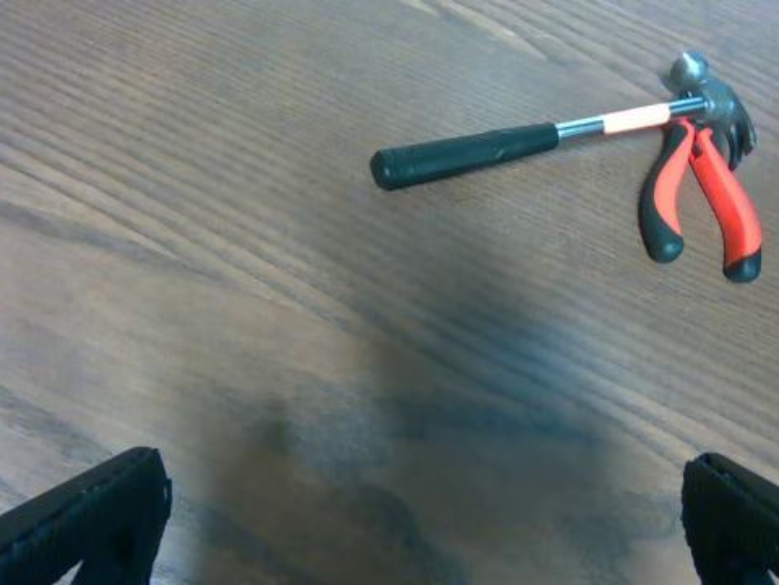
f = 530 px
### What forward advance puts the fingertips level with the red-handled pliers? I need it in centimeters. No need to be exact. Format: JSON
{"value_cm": 18}

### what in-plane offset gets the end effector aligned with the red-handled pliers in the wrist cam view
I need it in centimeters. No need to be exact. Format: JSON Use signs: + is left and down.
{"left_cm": -12, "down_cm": -3}

